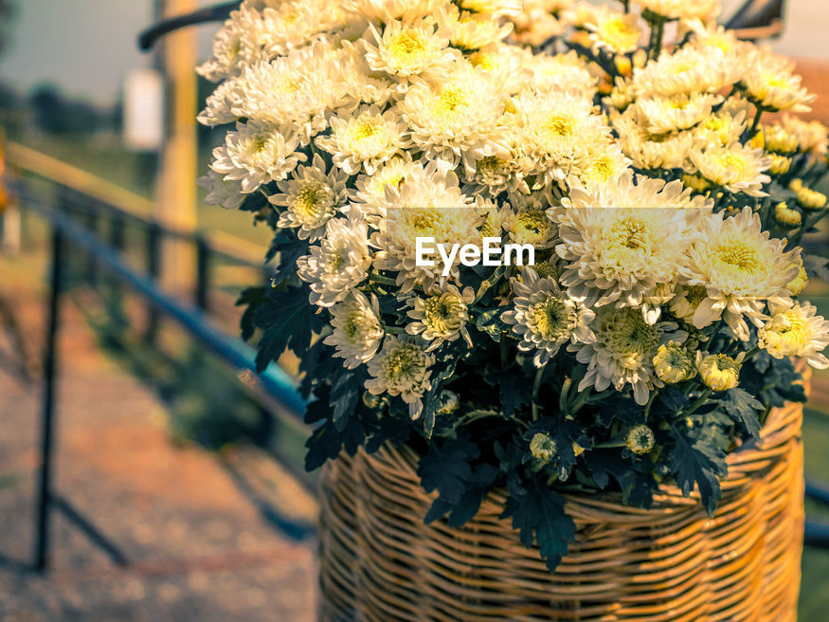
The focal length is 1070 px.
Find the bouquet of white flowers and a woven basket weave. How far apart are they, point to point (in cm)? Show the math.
Bouquet of white flowers: pixel (524, 225), depth ≈ 49.9 cm
Woven basket weave: pixel (593, 582), depth ≈ 54.7 cm
Offset in the image plane ≈ 18.5 cm
Depth offset = 54.7 − 49.9 = 4.8 cm
Distance = √(offset in the image plane² + depth offset²) = √(18.5² + 4.8²) = 19.1 cm
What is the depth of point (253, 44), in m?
0.57
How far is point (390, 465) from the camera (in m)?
0.57
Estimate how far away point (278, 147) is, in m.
0.51
